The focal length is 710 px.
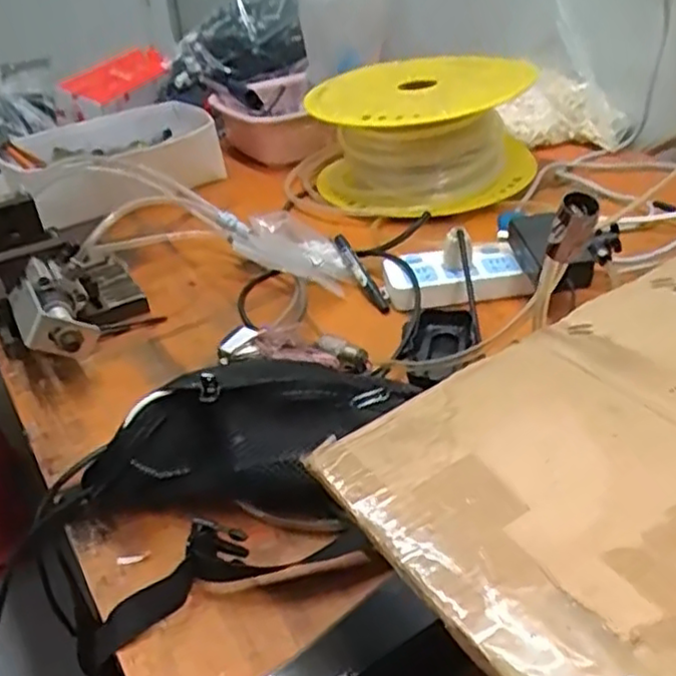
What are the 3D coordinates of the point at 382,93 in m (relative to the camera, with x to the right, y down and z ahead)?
(0.060, -0.328, 0.956)

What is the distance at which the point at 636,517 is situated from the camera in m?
0.305

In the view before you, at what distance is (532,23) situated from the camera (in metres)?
1.267

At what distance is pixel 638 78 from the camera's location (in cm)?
101.4

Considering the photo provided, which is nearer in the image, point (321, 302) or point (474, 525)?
point (474, 525)

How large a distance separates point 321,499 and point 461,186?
582 mm

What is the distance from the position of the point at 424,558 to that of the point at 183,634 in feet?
0.687

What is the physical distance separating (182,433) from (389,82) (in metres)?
0.638

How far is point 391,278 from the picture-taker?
2.416 feet

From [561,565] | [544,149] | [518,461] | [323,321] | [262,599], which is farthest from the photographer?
[544,149]

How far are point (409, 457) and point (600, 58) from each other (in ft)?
3.040

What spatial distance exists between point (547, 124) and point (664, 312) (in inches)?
29.05

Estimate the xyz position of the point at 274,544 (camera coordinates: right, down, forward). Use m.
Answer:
(-0.044, 0.143, 0.495)

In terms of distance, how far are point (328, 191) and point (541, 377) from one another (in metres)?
0.709

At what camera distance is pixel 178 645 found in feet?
1.425

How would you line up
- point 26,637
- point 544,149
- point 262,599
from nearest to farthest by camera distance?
point 262,599 → point 544,149 → point 26,637

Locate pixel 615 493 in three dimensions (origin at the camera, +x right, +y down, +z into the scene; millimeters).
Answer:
(123, 69, 316)

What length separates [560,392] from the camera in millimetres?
375

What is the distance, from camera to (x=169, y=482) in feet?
1.667

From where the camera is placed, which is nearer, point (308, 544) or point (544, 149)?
point (308, 544)

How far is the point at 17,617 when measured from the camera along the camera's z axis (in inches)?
49.76

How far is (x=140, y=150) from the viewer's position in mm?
1046

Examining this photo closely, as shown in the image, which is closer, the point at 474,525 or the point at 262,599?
the point at 474,525
